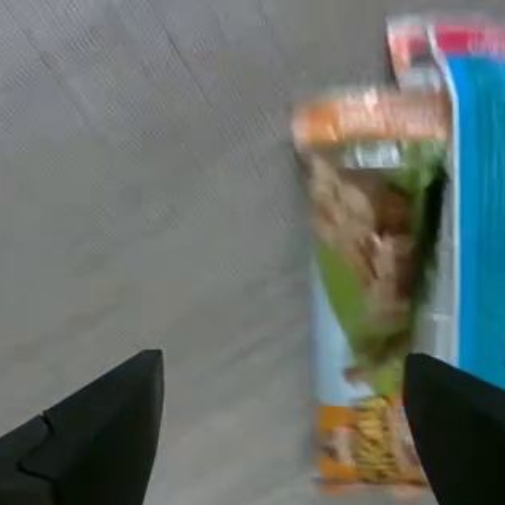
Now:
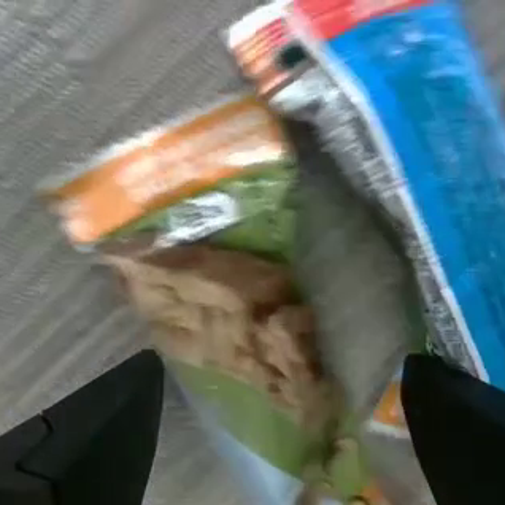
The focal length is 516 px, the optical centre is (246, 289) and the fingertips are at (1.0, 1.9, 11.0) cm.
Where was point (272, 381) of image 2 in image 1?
[368, 277]
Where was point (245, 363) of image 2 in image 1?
[358, 258]
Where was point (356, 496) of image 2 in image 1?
[384, 396]
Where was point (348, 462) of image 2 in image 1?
[388, 372]
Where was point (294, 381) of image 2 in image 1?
[383, 286]
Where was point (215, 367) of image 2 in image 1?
[339, 250]
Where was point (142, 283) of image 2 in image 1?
[321, 178]
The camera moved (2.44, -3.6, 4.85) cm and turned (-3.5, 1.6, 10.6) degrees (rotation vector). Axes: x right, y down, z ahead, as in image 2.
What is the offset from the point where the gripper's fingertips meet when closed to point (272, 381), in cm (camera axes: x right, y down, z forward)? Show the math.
In image 1: (368, 277)
Lens distortion: small
Corrected for the turn = (368, 277) rotated by (3.5, -1.6, -10.6) degrees = (346, 225)
Shift in y = 225 - 381 = -156 px
Pixels from centre = 225 - 289 = -64 px
Depth = (focal length · move down - pixels from centre · move ahead) / shift = (516 · (-3.6) - (-64) · 4.85) / (-156) = (-1857.6 - (-310.4)) / (-156) = -1547.2 / (-156) = 9.9 cm
Right of the camera = (x - centre x) · depth / focal length = (272 - 246) · 9.9 / 516 = 0.5 cm
Down from the camera = (y - centre y) · depth / focal length = (381 - 289) · 9.9 / 516 = 1.8 cm
Offset = (right, down, depth) - fingertips = (0.5, 1.8, 9.9) - (1.0, 1.9, 11.0) = (-0.5, -0.1, -1.1) cm
Between the fingers? yes
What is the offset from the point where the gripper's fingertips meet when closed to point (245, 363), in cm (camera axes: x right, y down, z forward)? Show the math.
In image 1: (358, 258)
Lens distortion: small
Corrected for the turn = (358, 258) rotated by (3.5, -1.6, -10.6) degrees = (333, 208)
Shift in y = 208 - 363 = -155 px
Pixels from centre = 208 - 289 = -81 px
Depth = (focal length · move down - pixels from centre · move ahead) / shift = (516 · (-3.6) - (-81) · 4.85) / (-155) = (-1857.6 - (-392.85)) / (-155) = -1464.75 / (-155) = 9.4 cm
Right of the camera = (x - centre x) · depth / focal length = (245 - 246) · 9.4 / 516 = 0.0 cm
Down from the camera = (y - centre y) · depth / focal length = (363 - 289) · 9.4 / 516 = 1.3 cm
Offset = (right, down, depth) - fingertips = (0.0, 1.3, 9.4) - (1.0, 1.9, 11.0) = (-1.0, -0.6, -1.6) cm
Between the fingers? maybe
